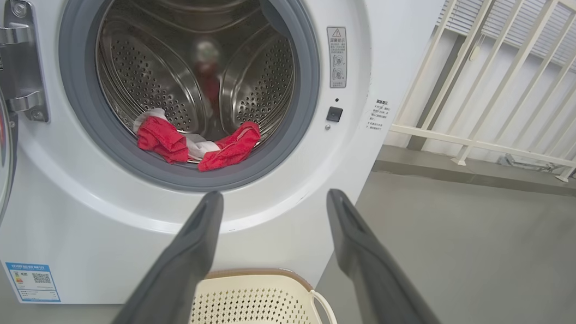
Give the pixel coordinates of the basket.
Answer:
(263, 308)

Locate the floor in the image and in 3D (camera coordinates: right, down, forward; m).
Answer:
(471, 248), at (0.657, 0.312, 0.973)

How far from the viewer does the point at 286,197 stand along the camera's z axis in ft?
1.509

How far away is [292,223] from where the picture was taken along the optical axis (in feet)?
1.573

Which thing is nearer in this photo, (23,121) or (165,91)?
(23,121)

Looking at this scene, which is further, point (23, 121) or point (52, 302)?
point (52, 302)

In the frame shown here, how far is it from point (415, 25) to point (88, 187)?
0.514 m

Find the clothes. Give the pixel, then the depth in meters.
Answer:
[198, 147], 0.469 meters

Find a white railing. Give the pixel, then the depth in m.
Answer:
(497,73), 1.228 m

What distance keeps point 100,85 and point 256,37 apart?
327 mm

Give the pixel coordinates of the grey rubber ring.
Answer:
(83, 112)

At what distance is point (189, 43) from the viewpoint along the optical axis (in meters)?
0.538

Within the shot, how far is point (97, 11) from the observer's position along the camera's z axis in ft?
0.889

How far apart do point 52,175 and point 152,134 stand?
5.75 inches

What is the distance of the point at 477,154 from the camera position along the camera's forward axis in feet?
4.787

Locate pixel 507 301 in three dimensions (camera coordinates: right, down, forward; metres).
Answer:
(0.649, 0.413, 0.792)

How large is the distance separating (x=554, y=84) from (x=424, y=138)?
66.4 cm

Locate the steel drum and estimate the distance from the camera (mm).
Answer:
(165, 73), 562 mm

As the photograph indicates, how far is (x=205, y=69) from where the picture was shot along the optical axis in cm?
57.9

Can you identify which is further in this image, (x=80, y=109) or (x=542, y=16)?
(x=542, y=16)

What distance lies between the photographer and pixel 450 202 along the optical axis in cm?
122.1

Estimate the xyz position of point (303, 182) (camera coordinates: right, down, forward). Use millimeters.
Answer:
(25, 36, 451)

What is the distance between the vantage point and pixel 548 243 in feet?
3.601
